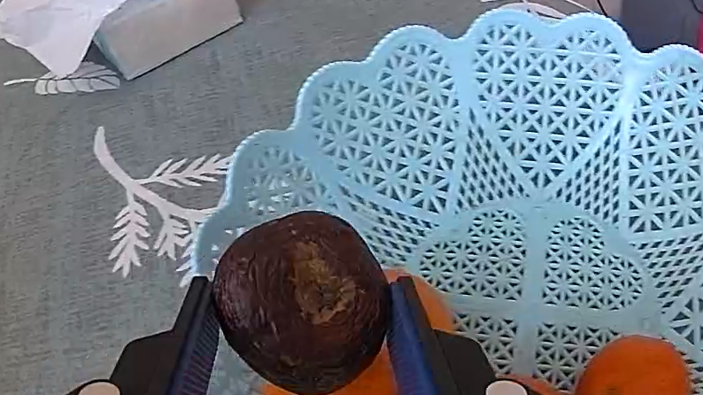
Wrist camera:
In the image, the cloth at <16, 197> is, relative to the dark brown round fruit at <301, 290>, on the left.
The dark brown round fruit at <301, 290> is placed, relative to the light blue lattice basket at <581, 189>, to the left in this shot.
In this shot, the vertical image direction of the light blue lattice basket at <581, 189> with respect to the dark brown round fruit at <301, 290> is up.
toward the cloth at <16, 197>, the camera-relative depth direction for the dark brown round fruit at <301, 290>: farther
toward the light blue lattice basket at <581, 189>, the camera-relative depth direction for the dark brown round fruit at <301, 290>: farther
